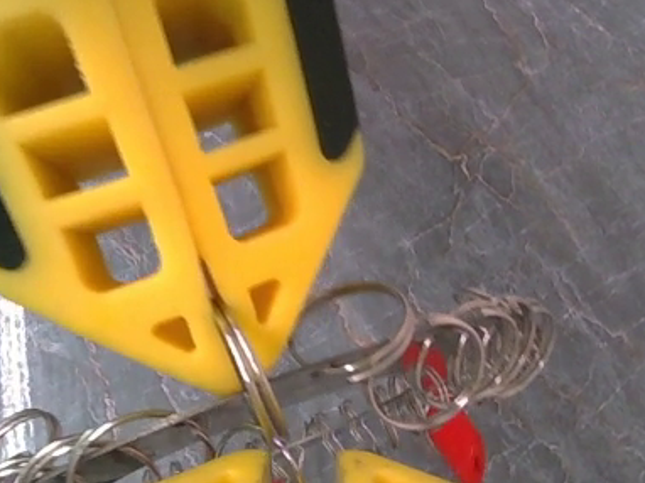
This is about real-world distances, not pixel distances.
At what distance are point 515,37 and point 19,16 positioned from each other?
32.0 centimetres

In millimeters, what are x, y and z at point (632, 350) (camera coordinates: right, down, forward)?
(133, 47, 285)

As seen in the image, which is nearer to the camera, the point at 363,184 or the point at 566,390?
the point at 566,390

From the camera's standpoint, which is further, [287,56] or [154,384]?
[154,384]

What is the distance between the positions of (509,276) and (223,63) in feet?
0.78

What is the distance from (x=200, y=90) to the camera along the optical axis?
8.2 cm

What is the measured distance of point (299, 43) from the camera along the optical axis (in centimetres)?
8.4

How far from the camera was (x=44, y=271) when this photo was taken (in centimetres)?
8.2

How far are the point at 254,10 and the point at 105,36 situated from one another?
18 mm

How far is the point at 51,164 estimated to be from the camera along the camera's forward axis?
0.279ft

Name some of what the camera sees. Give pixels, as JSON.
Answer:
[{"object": "keyring", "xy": [394, 348]}, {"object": "keys", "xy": [451, 433]}]

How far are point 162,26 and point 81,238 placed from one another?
30 mm

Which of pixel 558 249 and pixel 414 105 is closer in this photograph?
pixel 558 249

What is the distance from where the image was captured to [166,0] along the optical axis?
8.1 cm

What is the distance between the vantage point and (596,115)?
33.4 cm

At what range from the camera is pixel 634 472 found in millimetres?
265

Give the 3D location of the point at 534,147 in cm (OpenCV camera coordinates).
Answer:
(10.3, -4.6, 32.4)

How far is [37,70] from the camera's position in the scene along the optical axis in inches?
3.27
